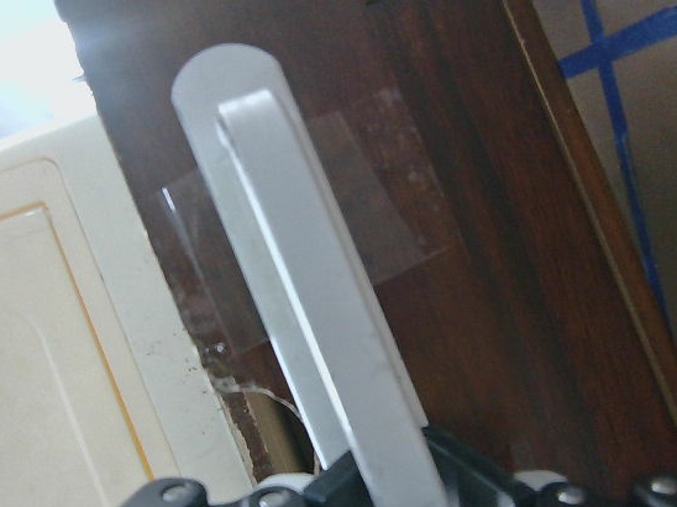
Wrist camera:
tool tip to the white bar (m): 0.043
